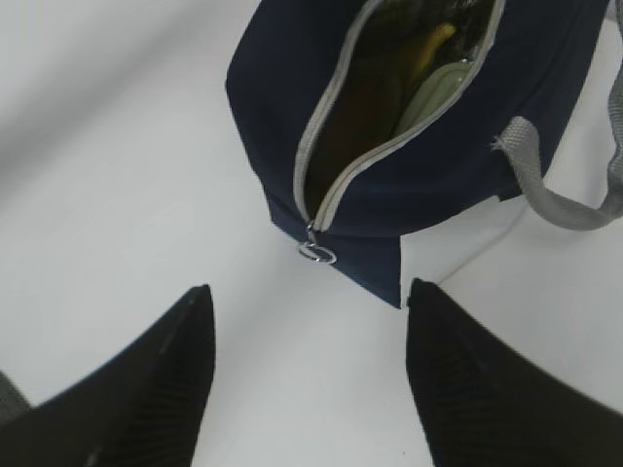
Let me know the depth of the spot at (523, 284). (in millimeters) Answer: Around 376 millimeters.
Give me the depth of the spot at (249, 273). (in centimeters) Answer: The spot at (249, 273) sits about 41.7 centimeters away.
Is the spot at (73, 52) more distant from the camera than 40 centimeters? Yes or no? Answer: yes
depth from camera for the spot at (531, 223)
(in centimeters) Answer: I'd say 39.4 centimeters.
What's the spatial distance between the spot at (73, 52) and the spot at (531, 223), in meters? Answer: My estimate is 0.528 meters.
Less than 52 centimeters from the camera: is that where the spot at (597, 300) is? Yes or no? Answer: yes
